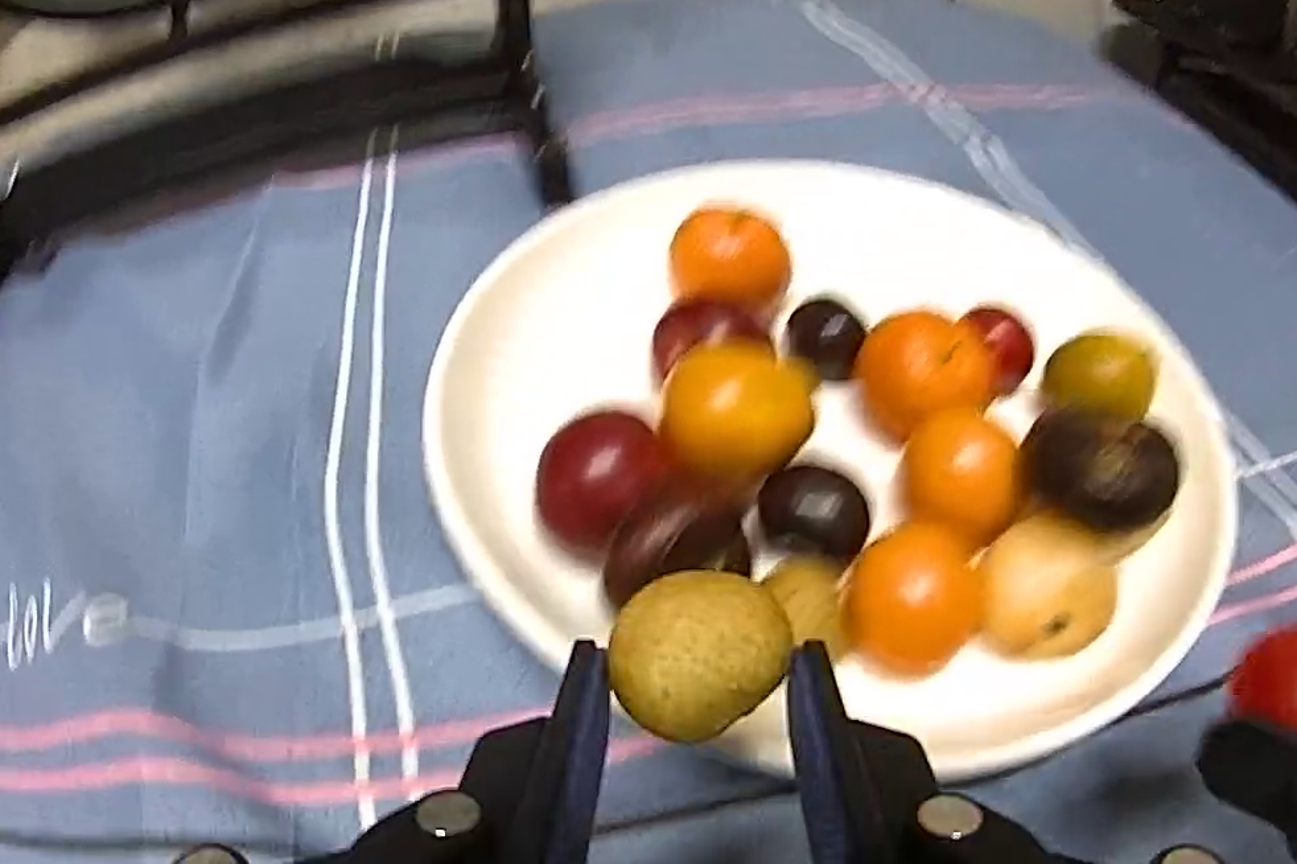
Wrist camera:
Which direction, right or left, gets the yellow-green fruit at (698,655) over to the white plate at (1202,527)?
right

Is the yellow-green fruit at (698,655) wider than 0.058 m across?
no

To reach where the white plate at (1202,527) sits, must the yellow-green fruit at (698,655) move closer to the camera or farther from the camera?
farther

